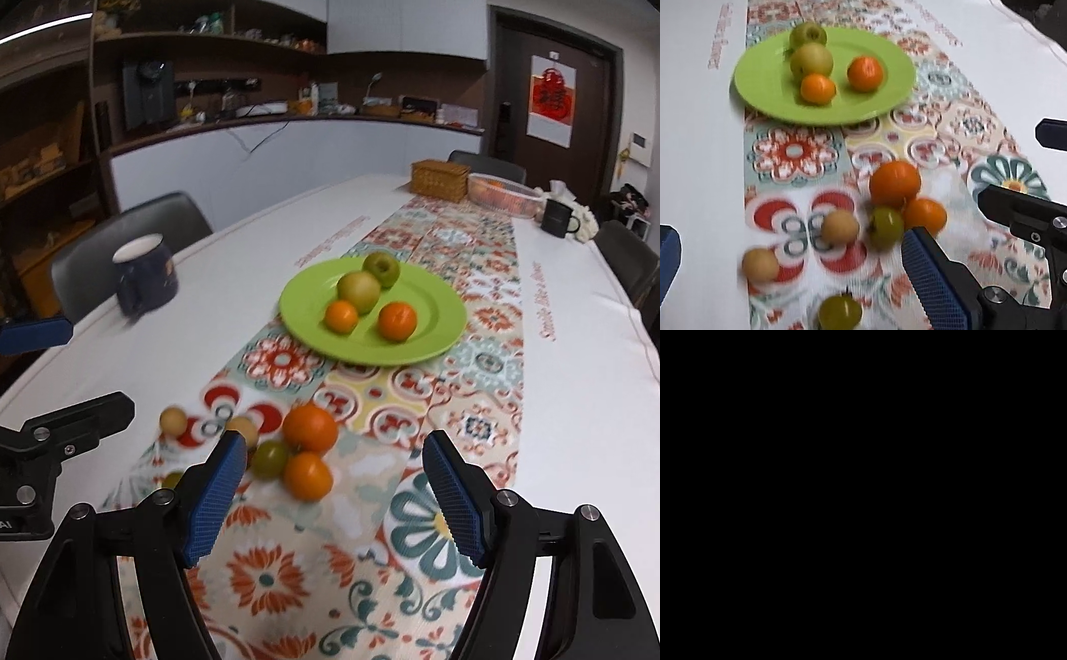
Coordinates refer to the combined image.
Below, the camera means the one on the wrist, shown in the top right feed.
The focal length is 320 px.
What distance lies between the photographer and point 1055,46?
52.4 centimetres

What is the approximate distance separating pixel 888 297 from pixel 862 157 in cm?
13.6

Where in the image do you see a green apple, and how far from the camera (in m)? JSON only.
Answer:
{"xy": [807, 34], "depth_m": 0.379}

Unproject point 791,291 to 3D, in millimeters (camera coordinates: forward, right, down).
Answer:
(213, -48, 92)

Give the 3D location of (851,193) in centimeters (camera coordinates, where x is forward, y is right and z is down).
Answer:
(27.6, -1.0, 2.4)

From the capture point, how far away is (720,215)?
248 millimetres

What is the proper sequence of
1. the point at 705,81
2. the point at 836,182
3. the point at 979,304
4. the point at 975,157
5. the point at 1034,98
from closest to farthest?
the point at 979,304, the point at 836,182, the point at 975,157, the point at 705,81, the point at 1034,98

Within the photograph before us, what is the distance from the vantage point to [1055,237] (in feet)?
0.354

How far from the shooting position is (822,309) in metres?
0.189

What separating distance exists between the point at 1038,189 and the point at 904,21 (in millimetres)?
371

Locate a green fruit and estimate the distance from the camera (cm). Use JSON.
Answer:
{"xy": [886, 228], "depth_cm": 22.9}

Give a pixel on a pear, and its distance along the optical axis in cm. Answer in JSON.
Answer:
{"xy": [812, 61], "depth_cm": 33.4}

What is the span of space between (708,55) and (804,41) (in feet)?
0.522

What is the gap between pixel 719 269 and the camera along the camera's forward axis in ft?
0.709

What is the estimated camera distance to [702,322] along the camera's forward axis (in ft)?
0.612

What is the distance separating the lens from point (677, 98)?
1.137ft

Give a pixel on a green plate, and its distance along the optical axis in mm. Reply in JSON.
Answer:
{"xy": [774, 97], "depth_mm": 338}

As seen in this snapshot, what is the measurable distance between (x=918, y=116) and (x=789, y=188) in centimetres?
16.4

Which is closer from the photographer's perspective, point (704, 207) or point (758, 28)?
point (704, 207)

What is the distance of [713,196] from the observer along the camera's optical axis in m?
0.258

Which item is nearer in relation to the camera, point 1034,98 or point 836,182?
point 836,182
